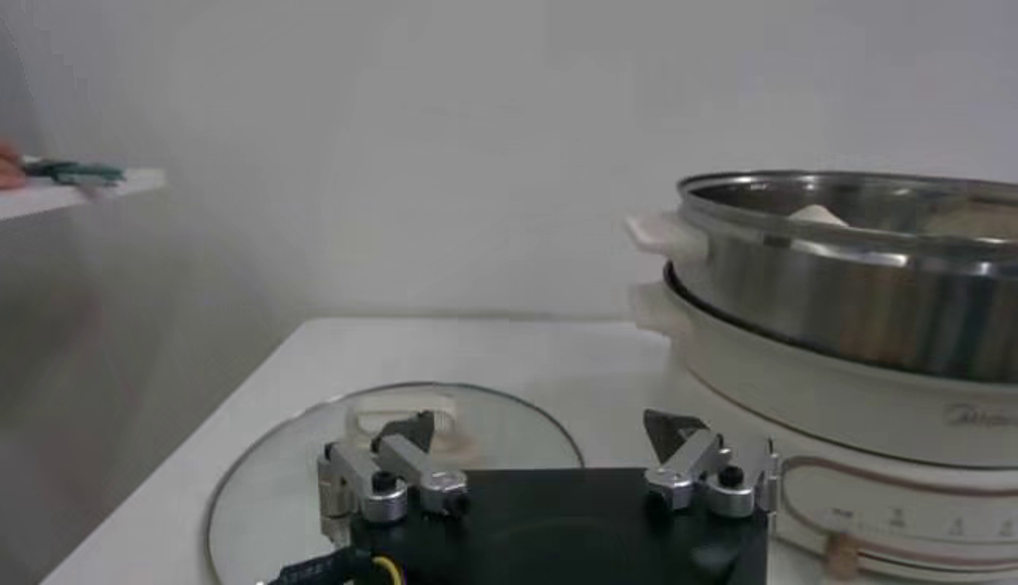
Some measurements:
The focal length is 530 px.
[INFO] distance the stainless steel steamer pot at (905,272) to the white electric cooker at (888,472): 11.5 centimeters.
